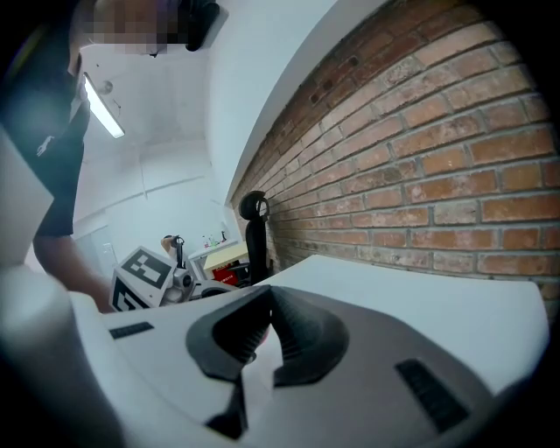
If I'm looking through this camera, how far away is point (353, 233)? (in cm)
41.3 centimeters from the camera.
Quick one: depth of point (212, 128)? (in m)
Close to 1.367 meters.
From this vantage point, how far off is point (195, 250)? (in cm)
Somewhere near 197.4 centimeters.
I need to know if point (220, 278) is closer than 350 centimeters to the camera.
Yes.
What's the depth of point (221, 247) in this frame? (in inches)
69.5 inches from the camera.
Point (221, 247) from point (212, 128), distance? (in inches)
Roughly 62.7 inches in a straight line.
